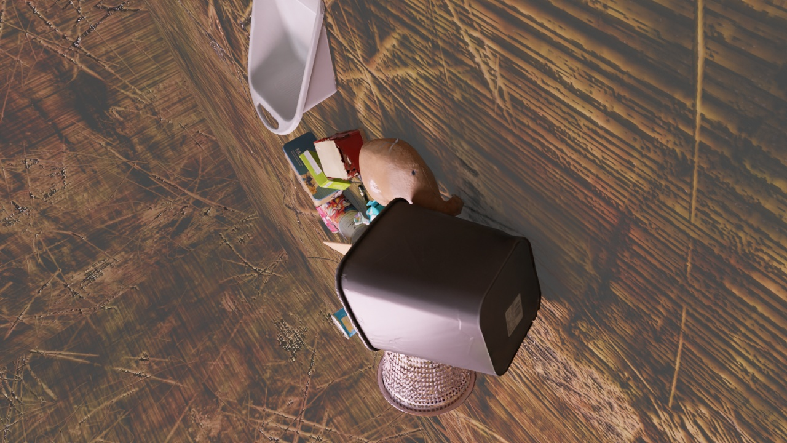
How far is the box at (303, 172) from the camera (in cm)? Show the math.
Endpoints: (296, 137), (328, 201)
Actual size ≈ 17.4 cm
Size in pixels = √((328 − 296)² + (201 − 137)²) = 72 px
Focal length ≈ 560 px
Distance = focal length × actual size / size in pixels = 560 × 17.4 / 72 = 135.3 cm
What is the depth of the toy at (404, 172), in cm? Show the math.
Endpoints: (364, 185), (462, 199)
Actual size ≈ 16.1 cm
Size in pixels = √((462 − 364)² + (199 − 185)²) = 99 px
Distance = focal length × actual size / size in pixels = 560 × 16.1 / 99 = 91.1 cm
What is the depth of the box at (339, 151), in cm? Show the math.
Endpoints: (345, 131), (345, 180)
Actual size ≈ 9.8 cm
Size in pixels = 180 − 131 = 49 px
Distance = focal length × actual size / size in pixels = 560 × 9.8 / 49 = 112.0 cm
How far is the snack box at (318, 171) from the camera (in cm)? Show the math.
Endpoints: (300, 154), (342, 190)
Actual size ≈ 12.6 cm
Size in pixels = √((342 − 300)² + (190 − 154)²) = 55 px
Distance = focal length × actual size / size in pixels = 560 × 12.6 / 55 = 128.3 cm
